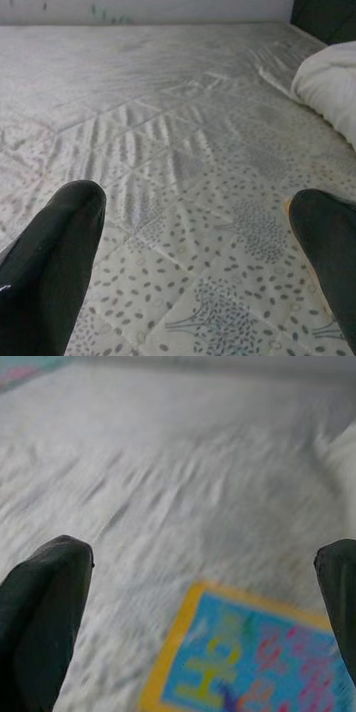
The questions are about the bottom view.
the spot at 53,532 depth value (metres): 0.491
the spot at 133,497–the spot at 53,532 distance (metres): 0.141
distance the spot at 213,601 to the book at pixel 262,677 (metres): 0.098
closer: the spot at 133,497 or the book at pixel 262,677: book at pixel 262,677
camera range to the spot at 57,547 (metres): 0.085
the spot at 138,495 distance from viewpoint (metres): 0.575
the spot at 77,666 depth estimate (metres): 0.324
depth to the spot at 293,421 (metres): 0.876
